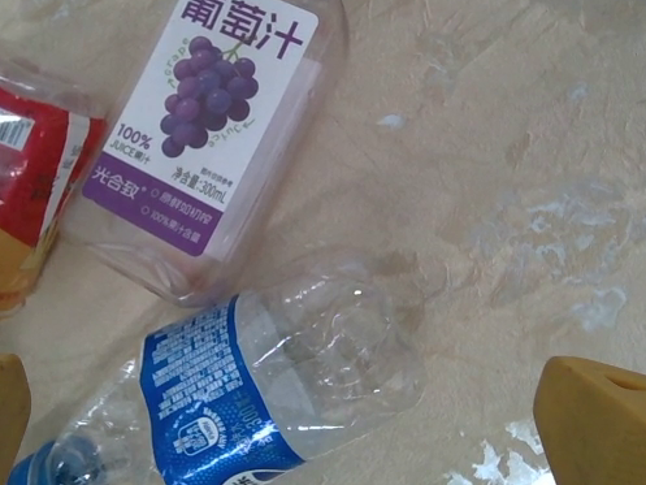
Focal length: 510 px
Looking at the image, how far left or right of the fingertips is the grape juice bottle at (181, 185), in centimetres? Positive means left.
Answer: 3.5
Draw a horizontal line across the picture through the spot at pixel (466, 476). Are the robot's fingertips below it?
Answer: no
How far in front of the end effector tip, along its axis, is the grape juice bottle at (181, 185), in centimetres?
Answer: 9.0
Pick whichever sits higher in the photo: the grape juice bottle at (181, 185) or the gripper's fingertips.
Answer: the grape juice bottle at (181, 185)
